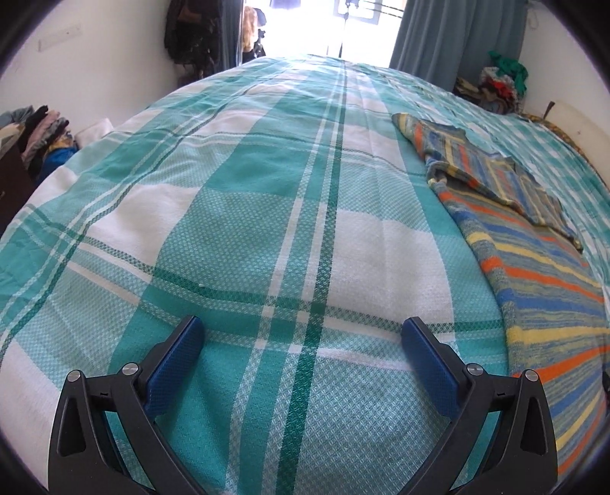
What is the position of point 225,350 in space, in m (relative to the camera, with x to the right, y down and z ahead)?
(-0.032, 0.041, 0.089)

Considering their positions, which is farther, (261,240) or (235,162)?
(235,162)

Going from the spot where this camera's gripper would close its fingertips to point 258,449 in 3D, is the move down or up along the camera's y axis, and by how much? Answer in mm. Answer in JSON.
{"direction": "down", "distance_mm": 36}

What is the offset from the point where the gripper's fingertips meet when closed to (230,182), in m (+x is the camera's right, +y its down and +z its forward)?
(-0.053, -0.086, 0.035)

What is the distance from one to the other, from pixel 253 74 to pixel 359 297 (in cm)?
61.6

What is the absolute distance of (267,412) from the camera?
0.237 feet

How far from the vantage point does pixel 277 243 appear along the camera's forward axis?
12.7cm

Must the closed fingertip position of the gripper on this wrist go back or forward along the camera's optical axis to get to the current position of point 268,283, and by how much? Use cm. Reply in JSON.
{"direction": "back", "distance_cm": 2.4}

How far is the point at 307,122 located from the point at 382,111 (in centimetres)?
16.6

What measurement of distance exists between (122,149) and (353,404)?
31.9 cm

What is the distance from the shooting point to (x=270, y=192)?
16.0 cm

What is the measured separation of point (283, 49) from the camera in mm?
2044

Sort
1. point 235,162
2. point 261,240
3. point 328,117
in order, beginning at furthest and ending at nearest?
point 328,117 → point 235,162 → point 261,240

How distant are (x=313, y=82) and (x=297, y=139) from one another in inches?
13.50

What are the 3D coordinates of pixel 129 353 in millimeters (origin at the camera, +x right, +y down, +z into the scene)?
(-79, 47, 79)

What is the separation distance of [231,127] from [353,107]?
20.3 cm

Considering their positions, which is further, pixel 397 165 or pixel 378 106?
pixel 378 106

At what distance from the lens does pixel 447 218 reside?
16.5 cm

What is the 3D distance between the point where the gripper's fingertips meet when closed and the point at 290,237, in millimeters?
44

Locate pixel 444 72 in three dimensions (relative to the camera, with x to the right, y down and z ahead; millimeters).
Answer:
(1269, -1602, 1352)

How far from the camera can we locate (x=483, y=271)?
125 mm

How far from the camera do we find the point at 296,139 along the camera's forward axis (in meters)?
0.22

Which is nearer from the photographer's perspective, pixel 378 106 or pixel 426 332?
pixel 426 332

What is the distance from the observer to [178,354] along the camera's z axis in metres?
0.07

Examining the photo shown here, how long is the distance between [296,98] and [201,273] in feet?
1.09

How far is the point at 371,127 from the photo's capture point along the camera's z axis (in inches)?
10.62

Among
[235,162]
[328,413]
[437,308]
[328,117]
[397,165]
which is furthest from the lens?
[328,117]
